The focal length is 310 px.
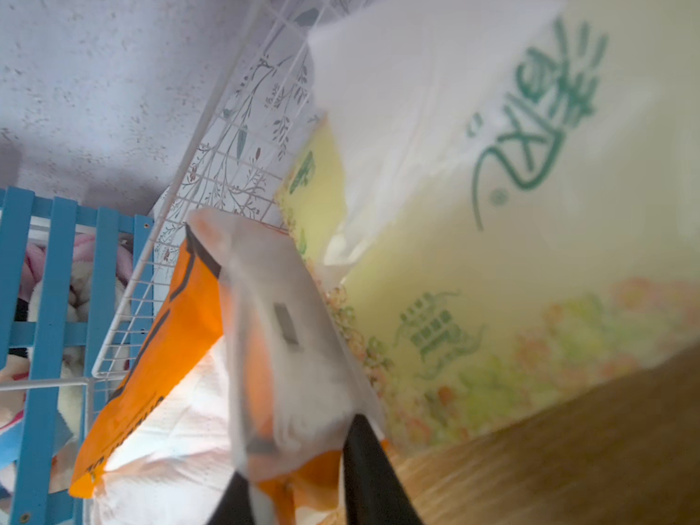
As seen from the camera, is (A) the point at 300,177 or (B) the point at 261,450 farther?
(A) the point at 300,177

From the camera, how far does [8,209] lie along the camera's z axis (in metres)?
0.270

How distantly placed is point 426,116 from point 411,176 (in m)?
0.012

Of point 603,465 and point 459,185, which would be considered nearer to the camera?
point 459,185

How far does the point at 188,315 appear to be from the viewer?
0.119 m

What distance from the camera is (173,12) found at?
24.9cm

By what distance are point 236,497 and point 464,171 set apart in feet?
0.250

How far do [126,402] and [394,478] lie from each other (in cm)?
13.5

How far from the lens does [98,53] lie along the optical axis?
0.257 metres

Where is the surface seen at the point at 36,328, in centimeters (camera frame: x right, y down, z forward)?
(-29.4, 5.8, 26.2)

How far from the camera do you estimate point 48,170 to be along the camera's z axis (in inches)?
13.52

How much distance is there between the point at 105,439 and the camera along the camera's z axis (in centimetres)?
13.9

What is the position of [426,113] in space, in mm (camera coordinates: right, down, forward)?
(15, -29, 66)

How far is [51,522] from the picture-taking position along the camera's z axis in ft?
0.755

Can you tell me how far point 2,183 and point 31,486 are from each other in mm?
336

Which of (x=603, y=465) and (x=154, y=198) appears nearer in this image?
(x=603, y=465)

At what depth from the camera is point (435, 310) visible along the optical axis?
2.90 inches

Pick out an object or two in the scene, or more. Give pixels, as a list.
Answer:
- light yellow-green pack [499, 296]
